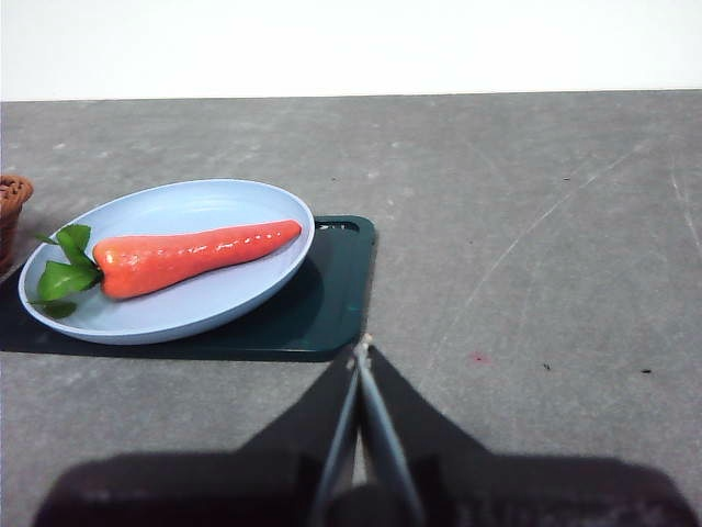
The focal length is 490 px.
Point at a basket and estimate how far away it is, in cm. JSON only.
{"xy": [15, 187], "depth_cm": 37.6}
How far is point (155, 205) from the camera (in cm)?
42.2
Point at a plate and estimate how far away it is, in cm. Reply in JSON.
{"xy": [208, 301], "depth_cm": 33.4}
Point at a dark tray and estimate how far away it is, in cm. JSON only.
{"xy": [313, 317], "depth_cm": 32.0}
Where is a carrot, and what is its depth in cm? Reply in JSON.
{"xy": [137, 266], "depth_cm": 32.1}
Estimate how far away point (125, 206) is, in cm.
41.3
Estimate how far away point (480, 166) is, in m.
0.51
